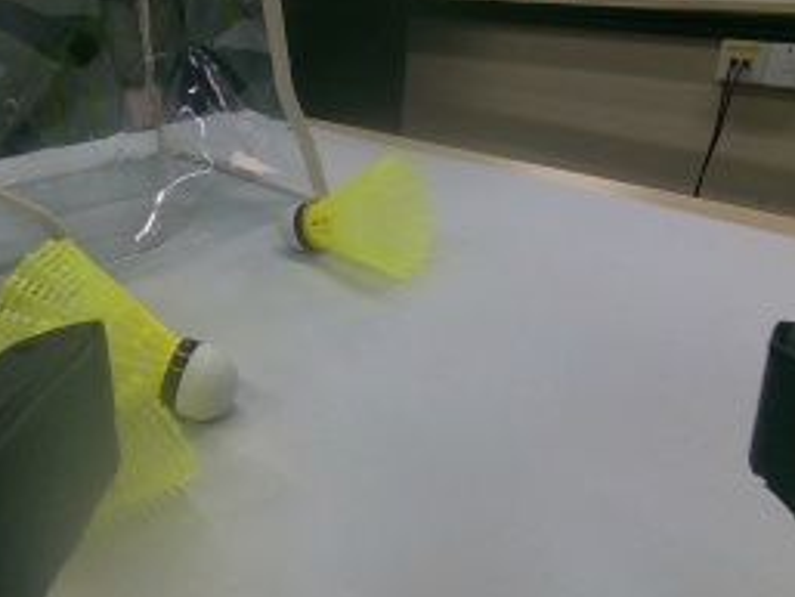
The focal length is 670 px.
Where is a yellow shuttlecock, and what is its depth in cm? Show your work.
Location: (366, 224)
Edge pixels: (341, 185), (393, 277)
Size in pixels = √((393 − 341)² + (277 − 185)²) = 106 px
Physical size ≈ 5.7 cm
Depth = focal length × physical size ÷ size in pixels = 670 × 5.7 ÷ 106 = 36.0 cm
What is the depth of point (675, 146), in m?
1.45
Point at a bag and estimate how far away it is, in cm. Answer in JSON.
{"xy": [116, 66], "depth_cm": 35.2}
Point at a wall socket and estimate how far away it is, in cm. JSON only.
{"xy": [781, 63], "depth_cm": 126.4}
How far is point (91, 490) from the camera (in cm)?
7.5
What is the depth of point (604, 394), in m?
0.26
